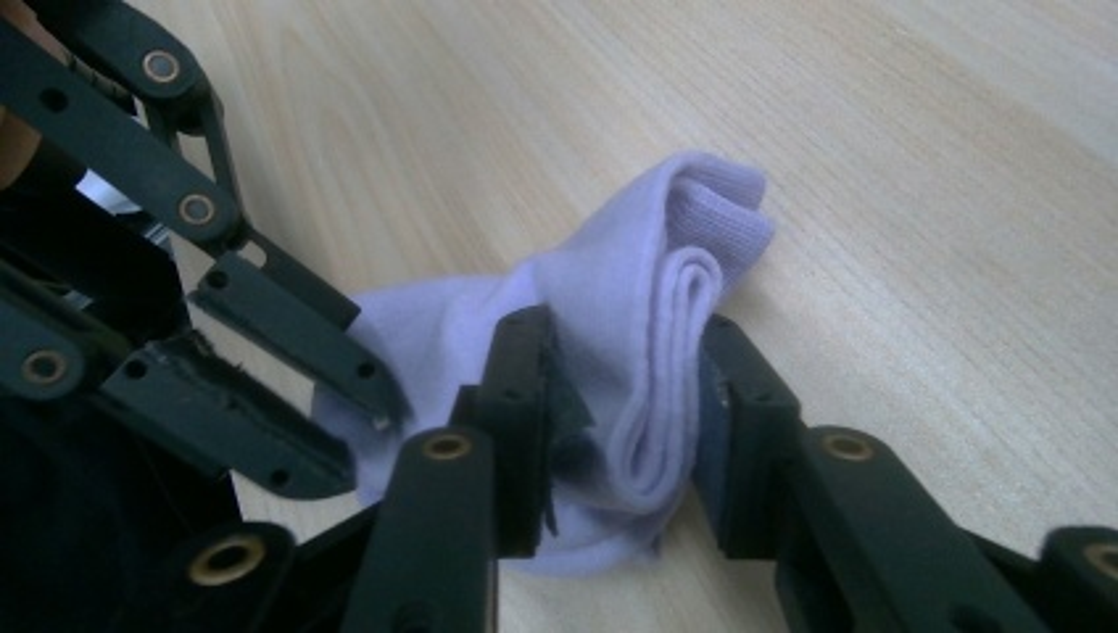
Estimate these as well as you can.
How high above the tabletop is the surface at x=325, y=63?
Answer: Approximately 0.0 cm
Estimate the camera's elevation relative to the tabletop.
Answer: Approximately 11.7 cm
